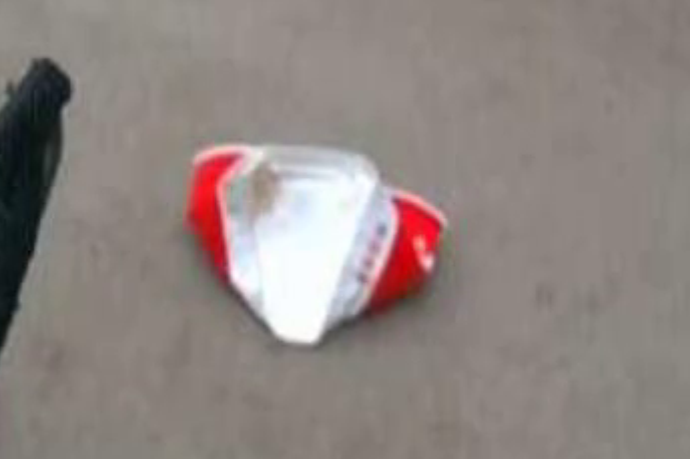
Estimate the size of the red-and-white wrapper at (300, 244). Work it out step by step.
Physical size ~ 14.6 cm
Edges: (202, 242), (438, 249)
Size in the image = sqrt((438 - 202)**2 + (249 - 242)**2) = 236 px
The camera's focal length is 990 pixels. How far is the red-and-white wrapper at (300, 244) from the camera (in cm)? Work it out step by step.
Depth = focal length * physical size / size in the image = 990 * 14.6 / 236 = 61.2 cm
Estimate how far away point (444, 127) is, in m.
0.749
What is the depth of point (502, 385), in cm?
57.8
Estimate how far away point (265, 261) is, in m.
0.577
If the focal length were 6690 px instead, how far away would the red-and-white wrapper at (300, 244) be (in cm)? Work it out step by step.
Depth = focal length * physical size / size in the image = 6690 * 14.6 / 236 = 413.9 cm
